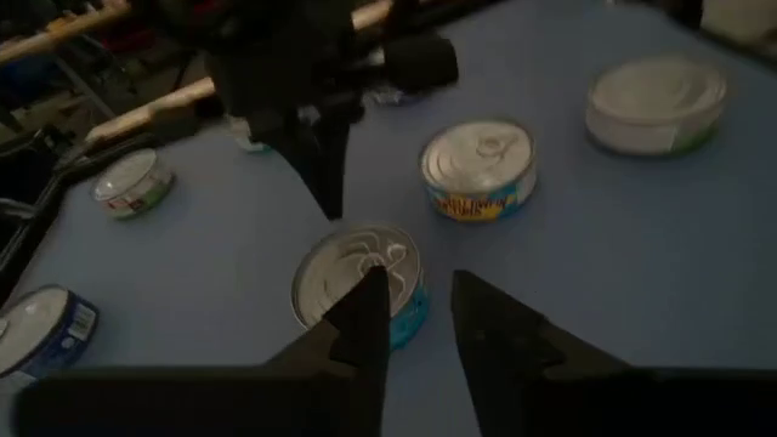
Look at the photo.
Does a 3 centimeters opening suffice to grasp the tin at (x=478, y=165) across its width?
(1) No (2) Yes

1

camera to the tin at (x=478, y=165) distance pls
(1) 58.8 centimeters (2) 27.8 centimeters

2

